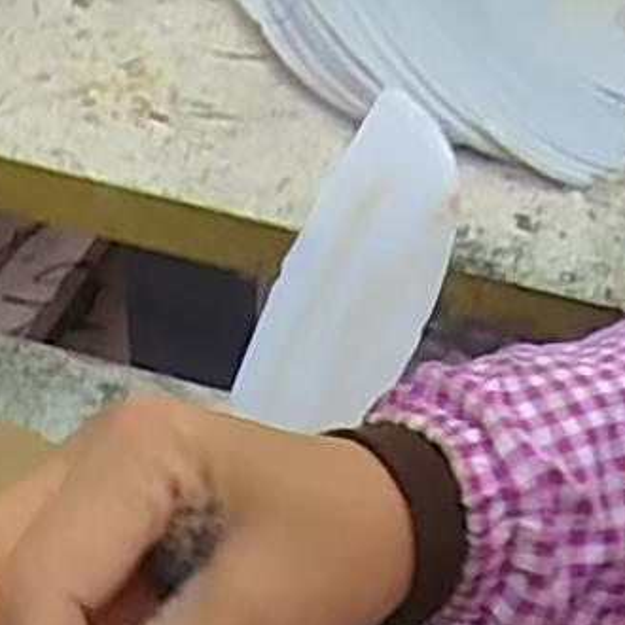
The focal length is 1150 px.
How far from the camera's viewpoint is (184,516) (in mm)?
236

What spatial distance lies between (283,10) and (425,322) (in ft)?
0.752

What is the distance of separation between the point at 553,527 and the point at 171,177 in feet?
1.148

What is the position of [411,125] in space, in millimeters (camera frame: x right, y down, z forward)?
(52, -96, 603)

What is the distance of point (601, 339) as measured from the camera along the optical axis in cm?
35.2

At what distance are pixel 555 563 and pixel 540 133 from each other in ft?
1.217

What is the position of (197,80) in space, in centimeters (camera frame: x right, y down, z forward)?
(-6.3, -12.8, 65.3)

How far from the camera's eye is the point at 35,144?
0.598 m

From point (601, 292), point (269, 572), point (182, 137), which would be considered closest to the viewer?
point (269, 572)

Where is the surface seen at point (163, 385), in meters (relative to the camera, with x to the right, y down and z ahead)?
(-0.075, 0.037, 0.580)

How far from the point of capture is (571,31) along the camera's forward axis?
2.365 ft

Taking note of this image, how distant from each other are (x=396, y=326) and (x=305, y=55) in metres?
0.184

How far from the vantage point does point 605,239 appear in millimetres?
574

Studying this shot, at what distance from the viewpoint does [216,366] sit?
1.000 metres

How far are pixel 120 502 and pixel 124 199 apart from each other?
0.365m

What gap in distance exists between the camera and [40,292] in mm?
1617

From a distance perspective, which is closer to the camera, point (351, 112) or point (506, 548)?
point (506, 548)

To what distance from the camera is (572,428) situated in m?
0.299

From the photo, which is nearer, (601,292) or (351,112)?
(601,292)

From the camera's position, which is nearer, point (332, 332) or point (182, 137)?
point (332, 332)

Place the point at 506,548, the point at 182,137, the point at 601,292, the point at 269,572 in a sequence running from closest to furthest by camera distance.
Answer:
the point at 269,572, the point at 506,548, the point at 601,292, the point at 182,137

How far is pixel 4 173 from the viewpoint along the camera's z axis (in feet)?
1.943

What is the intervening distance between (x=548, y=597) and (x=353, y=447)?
0.219ft
